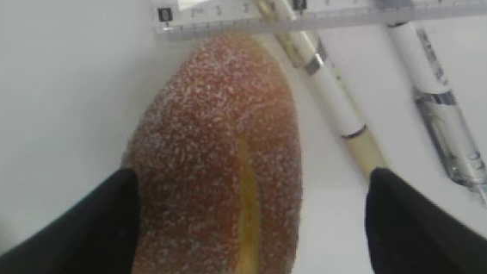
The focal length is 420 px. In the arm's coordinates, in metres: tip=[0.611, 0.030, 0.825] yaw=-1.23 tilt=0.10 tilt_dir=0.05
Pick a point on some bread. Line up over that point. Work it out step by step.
Bread: pixel (220, 181)
Spot straight below the gripper: (254, 200)
Error right in the image ≈ -0.010 m
Error up in the image ≈ 0.009 m
Image right, in the arm's axes = (cos(yaw), sin(yaw)) = (cos(-1.23), sin(-1.23)) = (0.334, -0.942)
Image up, in the arm's axes = (-sin(yaw), cos(yaw)) = (0.942, 0.334)
Move = error right · image right + error up · image up = -0.010 · (0.334, -0.942) + 0.009 · (0.942, 0.334) = (0.005, 0.012) m
New position = tip + move = (0.611, 0.030) + (0.005, 0.012) = (0.616, 0.042) m
Distance to move = √(0.005² + 0.012²) = 0.013 m
Already lined up (within 0.02 m)? 0.013 < 0.02, so yes
